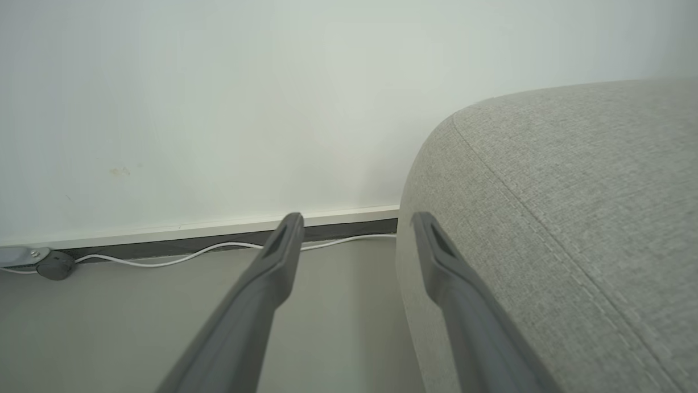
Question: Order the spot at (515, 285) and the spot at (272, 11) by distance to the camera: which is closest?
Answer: the spot at (515, 285)

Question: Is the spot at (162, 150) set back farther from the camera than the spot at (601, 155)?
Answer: yes

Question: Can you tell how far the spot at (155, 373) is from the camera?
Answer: 14.6 inches

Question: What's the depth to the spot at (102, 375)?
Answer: 14.7 inches

